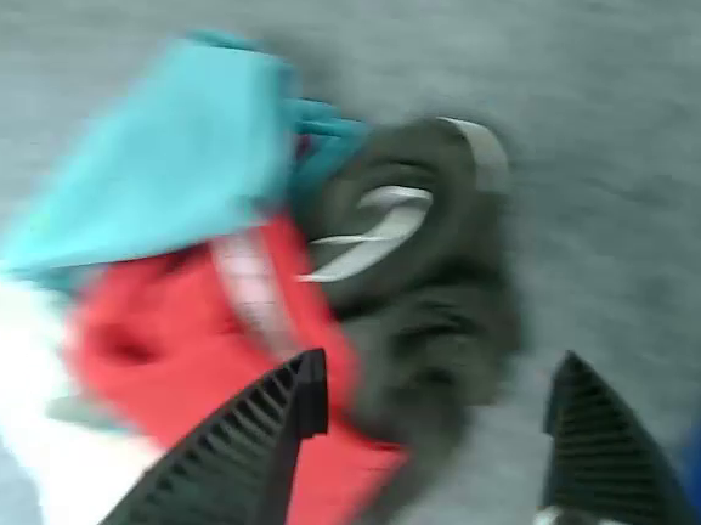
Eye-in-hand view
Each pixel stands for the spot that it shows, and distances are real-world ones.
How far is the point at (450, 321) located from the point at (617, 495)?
roughly 5 inches
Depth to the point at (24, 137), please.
Looks like 11 inches.
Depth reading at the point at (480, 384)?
Depth: 9 inches.
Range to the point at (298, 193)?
Around 9 inches.
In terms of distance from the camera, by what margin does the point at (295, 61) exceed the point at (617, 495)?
My estimate is 7 inches.
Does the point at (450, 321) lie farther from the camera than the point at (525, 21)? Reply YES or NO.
NO
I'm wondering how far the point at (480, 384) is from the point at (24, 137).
Roughly 10 inches.
